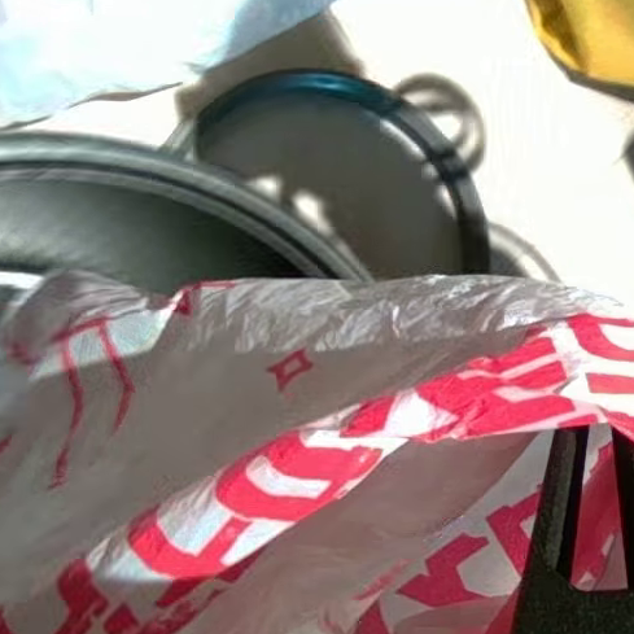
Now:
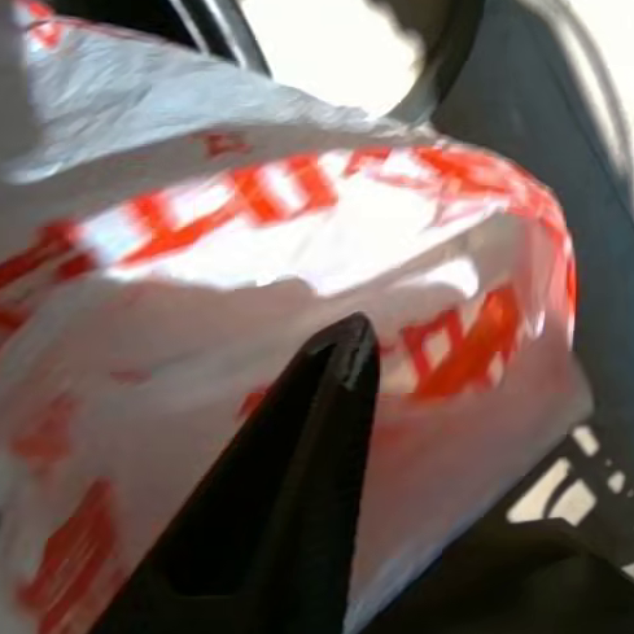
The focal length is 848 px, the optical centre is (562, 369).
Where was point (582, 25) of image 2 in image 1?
[559, 289]
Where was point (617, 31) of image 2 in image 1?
[586, 290]
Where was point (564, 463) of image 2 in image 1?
out of view
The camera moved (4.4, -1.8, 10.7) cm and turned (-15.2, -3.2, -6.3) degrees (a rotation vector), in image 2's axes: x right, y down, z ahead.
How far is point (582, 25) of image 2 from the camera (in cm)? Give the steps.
Match in image 1: (559, 289)
Lens distortion: small
Without the rotation = (559, 289) rotated by (15.2, 3.2, 6.3) degrees = (630, 53)
Disparity in x = 630 - 582 = 48 px
Pixels from centre = 630 - 562 = 68 px
Depth = (focal length * move right - pixels from centre * move ahead) / disparity = (848 * 4.4 - 68 * 10.7) / 48 = (3731.2 - 727.6) / 48 = 3003.6 / 48 = 62.6 cm
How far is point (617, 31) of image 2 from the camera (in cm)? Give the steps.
Match in image 1: (586, 290)
Lens distortion: small
Without the rotation = (586, 290) rotated by (15.2, 3.2, 6.3) degrees = (659, 57)
Disparity in x = 659 - 617 = 42 px
Pixels from centre = 659 - 562 = 97 px
Depth = (focal length * move right - pixels from centre * move ahead) / disparity = (848 * 4.4 - 97 * 10.7) / 42 = (3731.2 - 1037.9) / 42 = 2693.3 / 42 = 64.1 cm
